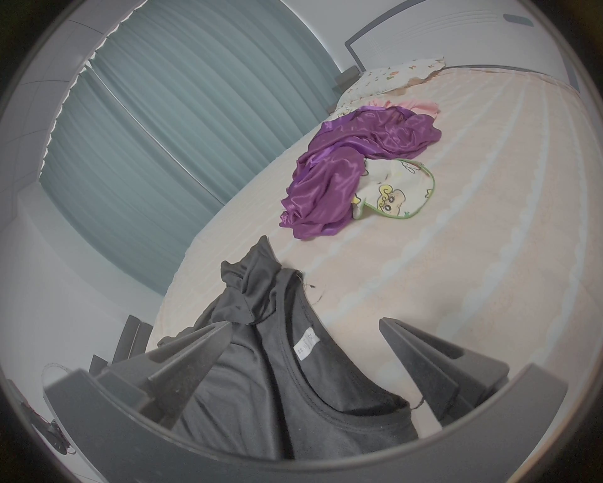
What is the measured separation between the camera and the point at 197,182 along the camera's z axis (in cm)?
128.2

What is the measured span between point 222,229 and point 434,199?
2.437ft

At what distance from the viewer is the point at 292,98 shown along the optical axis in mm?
1140

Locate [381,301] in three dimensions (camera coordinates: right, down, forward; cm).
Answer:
(7.4, 5.5, 13.5)

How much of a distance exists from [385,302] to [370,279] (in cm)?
3.0

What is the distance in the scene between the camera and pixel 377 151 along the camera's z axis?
8.54 inches

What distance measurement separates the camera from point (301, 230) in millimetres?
247

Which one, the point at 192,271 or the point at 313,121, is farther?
the point at 313,121

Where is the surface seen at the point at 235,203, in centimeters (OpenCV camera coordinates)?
(-39.1, -22.9, 91.9)

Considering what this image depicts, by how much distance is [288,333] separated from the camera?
0.165 meters

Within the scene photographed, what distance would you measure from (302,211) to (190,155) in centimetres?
150.8

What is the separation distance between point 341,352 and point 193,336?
117 mm

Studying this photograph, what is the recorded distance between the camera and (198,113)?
3.239ft

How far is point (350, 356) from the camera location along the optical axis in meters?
0.119

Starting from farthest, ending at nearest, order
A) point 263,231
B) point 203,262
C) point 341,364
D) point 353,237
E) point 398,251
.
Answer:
1. point 203,262
2. point 263,231
3. point 353,237
4. point 398,251
5. point 341,364

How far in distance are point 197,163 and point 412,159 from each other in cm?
157.1

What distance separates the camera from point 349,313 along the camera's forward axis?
0.478 ft

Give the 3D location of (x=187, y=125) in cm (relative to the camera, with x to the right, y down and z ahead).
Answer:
(-95.2, -96.8, 100.7)

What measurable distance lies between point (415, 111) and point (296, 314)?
1.442ft

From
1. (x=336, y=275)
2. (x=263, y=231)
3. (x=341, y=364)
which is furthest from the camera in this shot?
(x=263, y=231)

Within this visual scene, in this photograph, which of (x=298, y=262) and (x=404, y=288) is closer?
(x=404, y=288)

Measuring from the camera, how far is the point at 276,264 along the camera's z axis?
216mm

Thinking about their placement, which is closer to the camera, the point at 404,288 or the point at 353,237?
the point at 404,288
